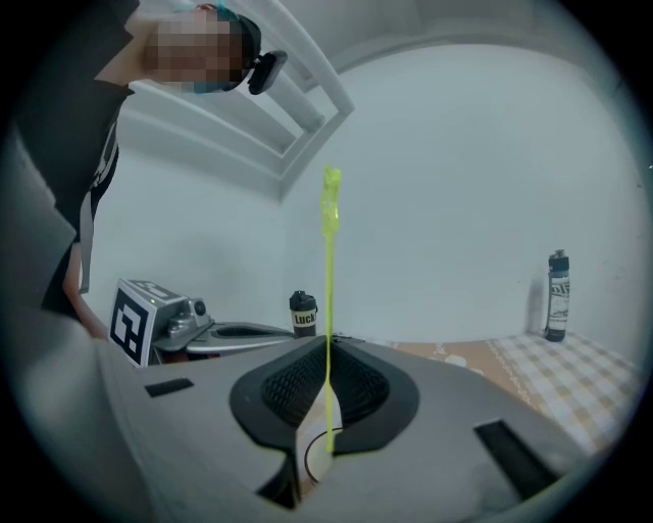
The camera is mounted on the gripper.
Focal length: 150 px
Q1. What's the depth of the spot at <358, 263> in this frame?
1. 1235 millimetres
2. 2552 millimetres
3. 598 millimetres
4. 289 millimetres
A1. 3. 598 millimetres

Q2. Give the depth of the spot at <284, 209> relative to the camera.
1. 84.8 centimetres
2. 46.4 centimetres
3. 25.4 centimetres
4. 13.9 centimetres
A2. 1. 84.8 centimetres

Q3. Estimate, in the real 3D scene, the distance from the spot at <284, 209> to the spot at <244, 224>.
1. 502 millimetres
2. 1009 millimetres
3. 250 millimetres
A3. 3. 250 millimetres

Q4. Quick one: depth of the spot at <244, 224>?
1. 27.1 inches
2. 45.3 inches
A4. 1. 27.1 inches

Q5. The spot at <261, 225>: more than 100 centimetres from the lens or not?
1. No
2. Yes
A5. 1. No

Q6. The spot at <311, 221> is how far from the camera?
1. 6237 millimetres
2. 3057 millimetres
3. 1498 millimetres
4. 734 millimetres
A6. 4. 734 millimetres

